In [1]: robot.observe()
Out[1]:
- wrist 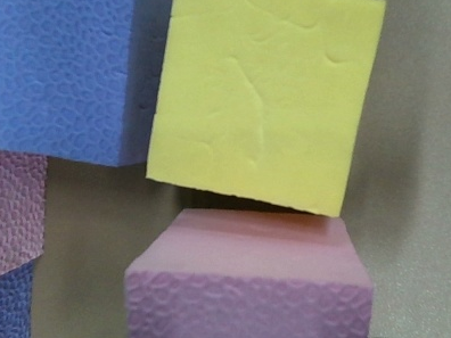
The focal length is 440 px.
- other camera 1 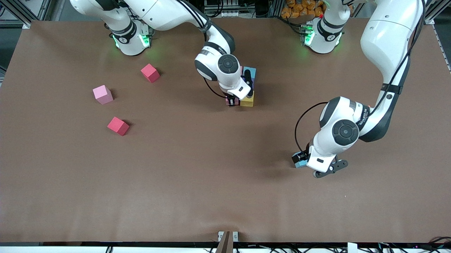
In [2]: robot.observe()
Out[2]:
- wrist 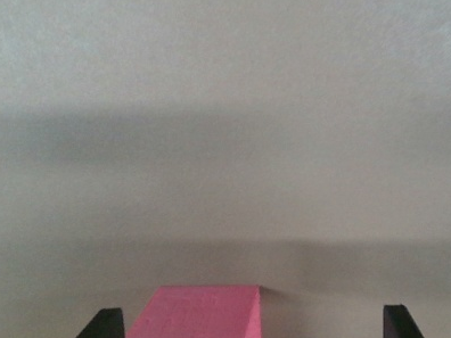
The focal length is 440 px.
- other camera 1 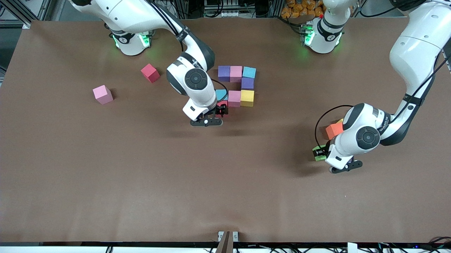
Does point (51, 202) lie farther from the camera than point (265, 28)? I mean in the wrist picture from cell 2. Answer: Yes
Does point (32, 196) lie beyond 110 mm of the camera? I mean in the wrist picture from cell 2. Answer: Yes
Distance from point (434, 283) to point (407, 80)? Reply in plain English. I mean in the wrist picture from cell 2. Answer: roughly 116 mm
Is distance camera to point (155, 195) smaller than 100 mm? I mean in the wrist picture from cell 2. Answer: No
